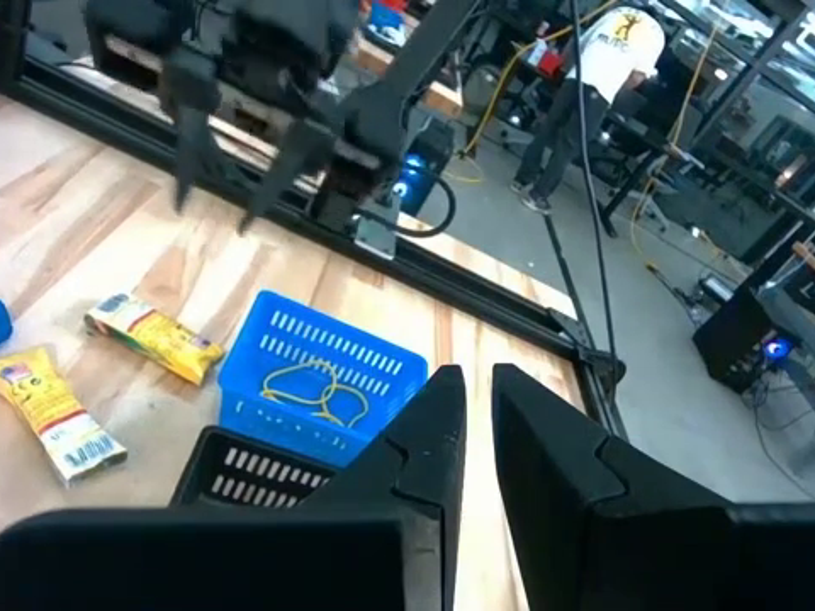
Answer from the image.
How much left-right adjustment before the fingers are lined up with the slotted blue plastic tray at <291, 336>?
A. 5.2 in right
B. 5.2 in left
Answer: B
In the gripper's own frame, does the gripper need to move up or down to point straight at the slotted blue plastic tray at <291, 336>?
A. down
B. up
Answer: A
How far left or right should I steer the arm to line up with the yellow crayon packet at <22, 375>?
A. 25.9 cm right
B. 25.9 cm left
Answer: B
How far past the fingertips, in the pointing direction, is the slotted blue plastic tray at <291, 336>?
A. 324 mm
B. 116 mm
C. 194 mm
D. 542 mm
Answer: A
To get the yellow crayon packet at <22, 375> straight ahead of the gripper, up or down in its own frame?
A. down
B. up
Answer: A
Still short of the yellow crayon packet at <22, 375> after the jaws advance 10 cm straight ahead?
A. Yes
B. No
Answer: A
